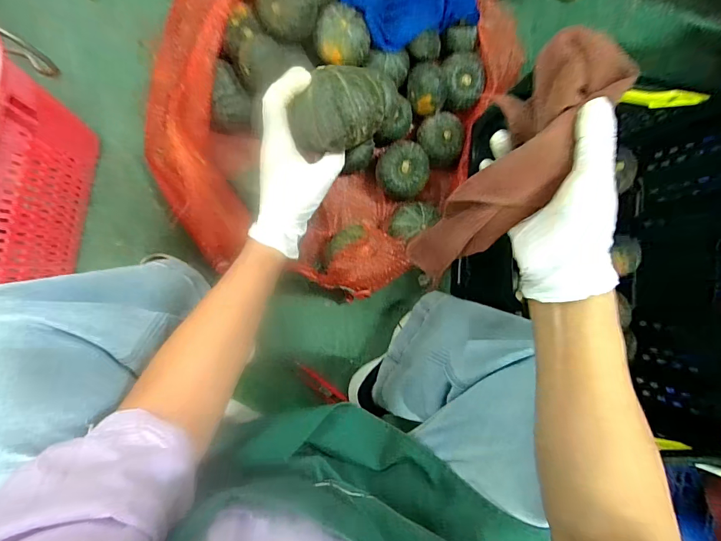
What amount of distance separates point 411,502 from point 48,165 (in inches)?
27.72

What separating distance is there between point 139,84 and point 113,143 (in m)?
0.130

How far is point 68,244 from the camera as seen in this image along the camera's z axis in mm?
669

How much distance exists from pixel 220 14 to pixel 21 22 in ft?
1.315

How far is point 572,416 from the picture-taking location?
0.286m

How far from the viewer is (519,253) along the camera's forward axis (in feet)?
0.971

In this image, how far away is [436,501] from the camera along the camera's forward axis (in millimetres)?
381

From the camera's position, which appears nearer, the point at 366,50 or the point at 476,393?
the point at 476,393

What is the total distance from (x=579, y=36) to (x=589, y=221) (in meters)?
0.131

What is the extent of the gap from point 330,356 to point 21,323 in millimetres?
537

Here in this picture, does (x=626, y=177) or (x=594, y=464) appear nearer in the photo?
(x=594, y=464)

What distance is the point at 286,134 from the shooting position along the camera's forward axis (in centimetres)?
35.0

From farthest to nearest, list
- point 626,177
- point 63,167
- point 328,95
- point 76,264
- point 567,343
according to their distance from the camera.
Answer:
1. point 626,177
2. point 76,264
3. point 63,167
4. point 328,95
5. point 567,343

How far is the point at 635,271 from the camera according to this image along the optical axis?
77.5 centimetres

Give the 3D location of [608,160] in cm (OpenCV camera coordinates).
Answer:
(17.4, -7.7, 26.1)

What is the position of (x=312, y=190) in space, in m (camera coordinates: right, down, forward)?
(-0.047, -0.078, 0.364)

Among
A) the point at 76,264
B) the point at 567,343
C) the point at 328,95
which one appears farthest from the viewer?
the point at 76,264

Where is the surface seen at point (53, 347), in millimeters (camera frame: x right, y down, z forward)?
(-254, 64, 308)

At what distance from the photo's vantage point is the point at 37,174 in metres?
0.562

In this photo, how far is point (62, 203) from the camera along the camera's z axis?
63.2 cm

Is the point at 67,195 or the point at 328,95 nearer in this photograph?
the point at 328,95

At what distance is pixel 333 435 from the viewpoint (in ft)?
1.447

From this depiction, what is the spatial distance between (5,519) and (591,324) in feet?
1.212
